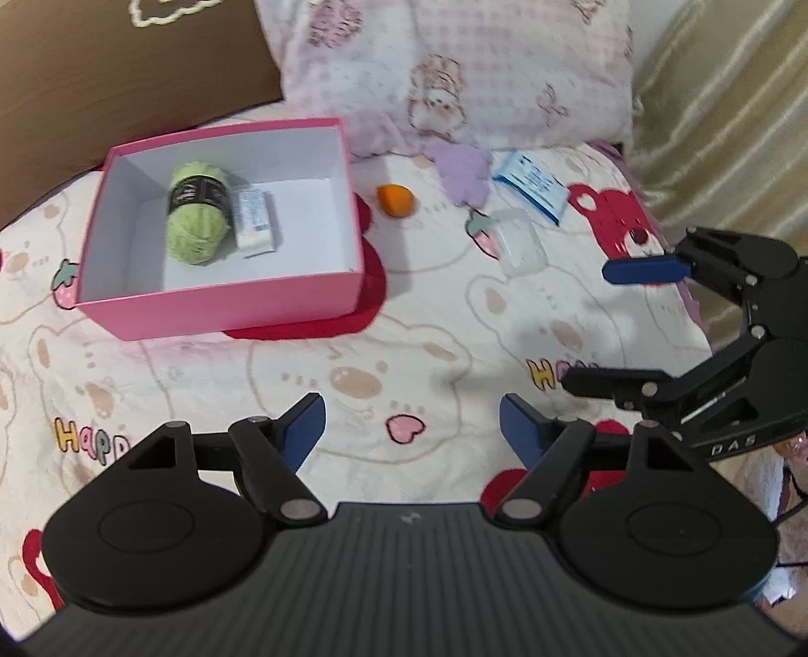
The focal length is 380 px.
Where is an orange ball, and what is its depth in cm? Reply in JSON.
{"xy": [394, 200], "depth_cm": 46.1}
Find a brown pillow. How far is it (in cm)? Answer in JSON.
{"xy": [127, 76], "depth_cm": 31.4}
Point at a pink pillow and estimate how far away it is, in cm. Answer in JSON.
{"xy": [455, 71], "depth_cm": 46.0}
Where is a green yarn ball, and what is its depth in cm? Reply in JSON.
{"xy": [197, 218], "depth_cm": 34.7}
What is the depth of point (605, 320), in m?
0.494
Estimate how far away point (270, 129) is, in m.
0.369
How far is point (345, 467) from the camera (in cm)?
35.0
